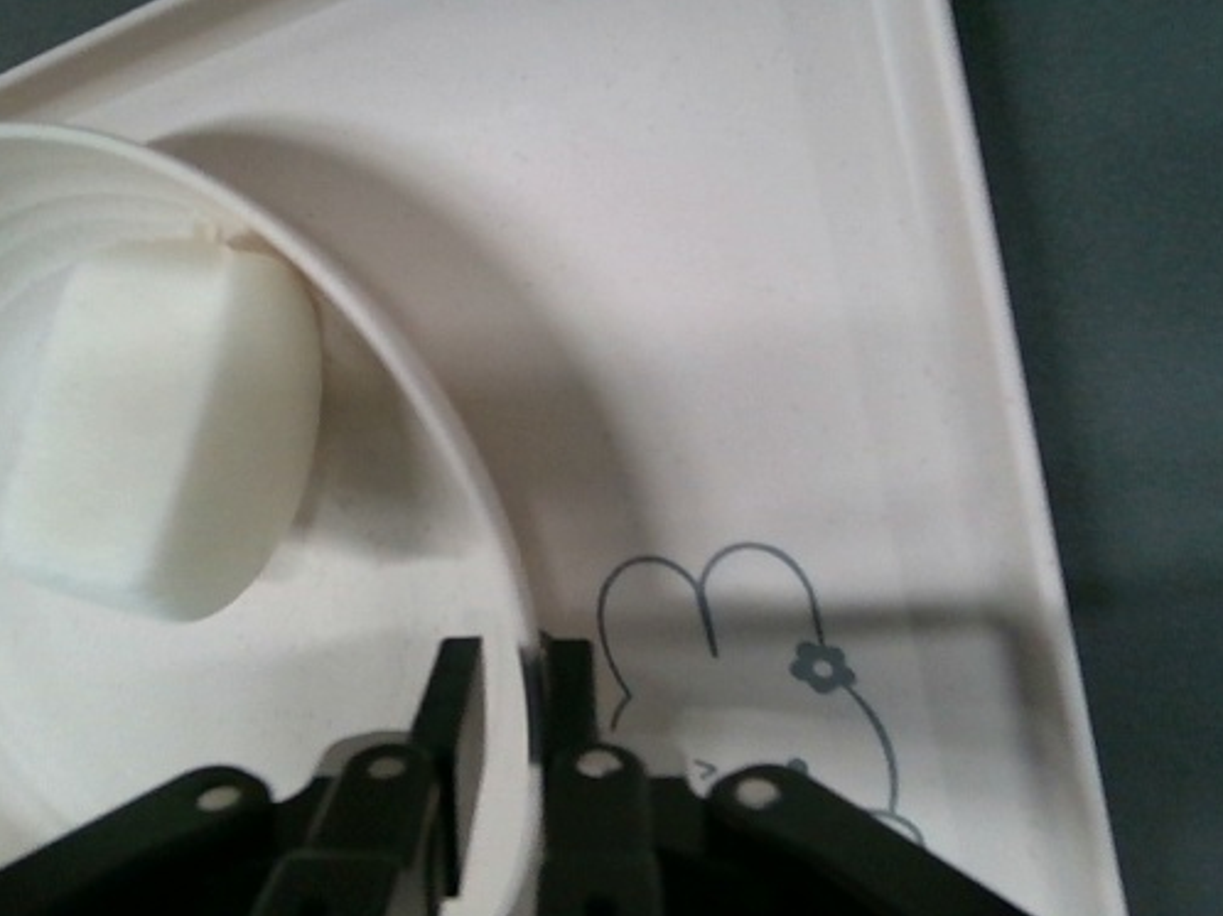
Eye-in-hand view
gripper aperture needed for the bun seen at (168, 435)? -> approximately 1.8 inches
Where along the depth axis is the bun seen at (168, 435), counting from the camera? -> approximately 5.8 inches
